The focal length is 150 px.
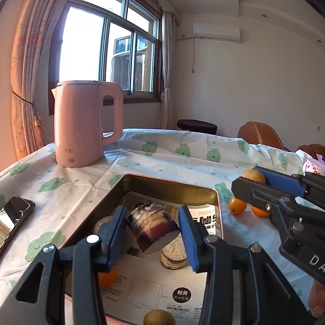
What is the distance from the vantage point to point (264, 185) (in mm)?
93

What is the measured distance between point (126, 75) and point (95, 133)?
164.1cm

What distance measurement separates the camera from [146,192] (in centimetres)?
25.3

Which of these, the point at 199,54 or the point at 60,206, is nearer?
the point at 60,206

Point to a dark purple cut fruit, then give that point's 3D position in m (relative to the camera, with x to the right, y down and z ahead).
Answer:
(153, 226), at (-0.006, 0.044, 0.098)

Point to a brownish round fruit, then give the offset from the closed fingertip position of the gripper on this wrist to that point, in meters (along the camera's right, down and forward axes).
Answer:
[253,175], offset (0.085, -0.032, -0.017)

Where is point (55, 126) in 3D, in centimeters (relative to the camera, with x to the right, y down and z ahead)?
(-26.4, -9.5, 30.6)

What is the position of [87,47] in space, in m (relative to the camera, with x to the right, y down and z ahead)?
(-0.652, -1.068, 0.967)

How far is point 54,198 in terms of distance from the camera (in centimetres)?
22.2

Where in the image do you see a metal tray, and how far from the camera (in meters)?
[164,184], 0.236 meters

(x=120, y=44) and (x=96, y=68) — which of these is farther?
(x=120, y=44)

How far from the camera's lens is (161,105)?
232.4 cm

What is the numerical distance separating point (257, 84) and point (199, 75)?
99.5 cm

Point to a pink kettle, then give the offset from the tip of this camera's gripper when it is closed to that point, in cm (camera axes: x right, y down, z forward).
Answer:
[83,125], offset (-17.8, -13.3, 19.3)

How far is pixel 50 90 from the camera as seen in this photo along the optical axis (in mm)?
748

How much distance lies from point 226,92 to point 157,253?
8.489ft

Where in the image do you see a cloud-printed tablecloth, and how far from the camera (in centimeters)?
[77,185], 26.9 centimeters

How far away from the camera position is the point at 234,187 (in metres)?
0.112

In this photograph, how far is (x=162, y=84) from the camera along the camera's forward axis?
7.265ft

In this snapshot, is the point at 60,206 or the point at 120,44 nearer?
the point at 60,206

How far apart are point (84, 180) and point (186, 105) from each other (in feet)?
8.126

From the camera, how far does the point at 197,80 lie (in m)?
2.256
